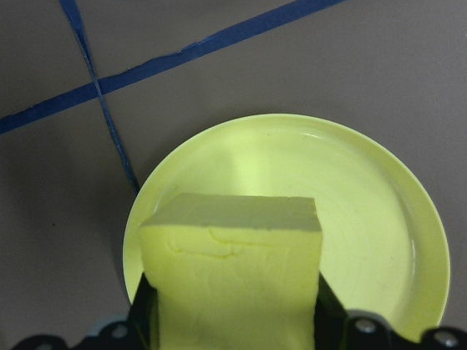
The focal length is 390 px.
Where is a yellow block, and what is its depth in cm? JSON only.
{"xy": [234, 271], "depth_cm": 13.3}
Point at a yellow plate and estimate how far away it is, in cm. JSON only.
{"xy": [368, 199], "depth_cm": 23.3}
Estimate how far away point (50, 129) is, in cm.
26.3
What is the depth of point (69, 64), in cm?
25.4
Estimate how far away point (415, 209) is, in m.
0.23
